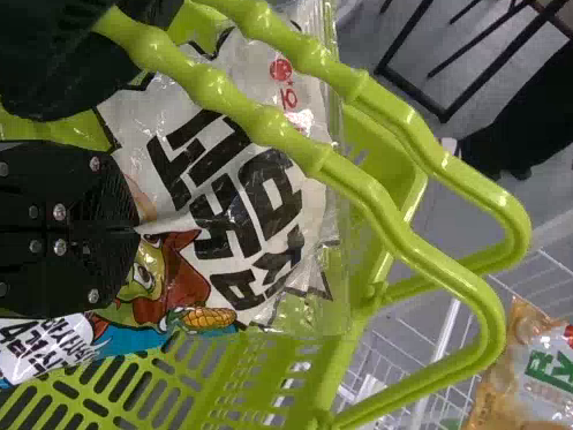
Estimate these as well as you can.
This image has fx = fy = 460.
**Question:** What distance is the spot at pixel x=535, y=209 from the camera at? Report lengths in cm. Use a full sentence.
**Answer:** From the lens, the spot at pixel x=535, y=209 is about 179.5 centimeters away.

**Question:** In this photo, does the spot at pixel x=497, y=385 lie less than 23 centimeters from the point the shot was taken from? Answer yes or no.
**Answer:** No.

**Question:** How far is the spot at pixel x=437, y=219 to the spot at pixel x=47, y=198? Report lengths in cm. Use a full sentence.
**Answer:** The real-world distance between the spot at pixel x=437, y=219 and the spot at pixel x=47, y=198 is approximately 164.3 centimeters.

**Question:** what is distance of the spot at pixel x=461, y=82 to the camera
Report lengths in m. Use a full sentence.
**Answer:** Measured from the camera, the spot at pixel x=461, y=82 is 1.917 meters away.

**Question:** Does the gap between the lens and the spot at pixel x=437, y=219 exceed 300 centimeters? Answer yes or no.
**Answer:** No.

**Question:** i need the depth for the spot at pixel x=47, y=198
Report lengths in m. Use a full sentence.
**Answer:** The camera is separated from the spot at pixel x=47, y=198 by 0.131 meters.

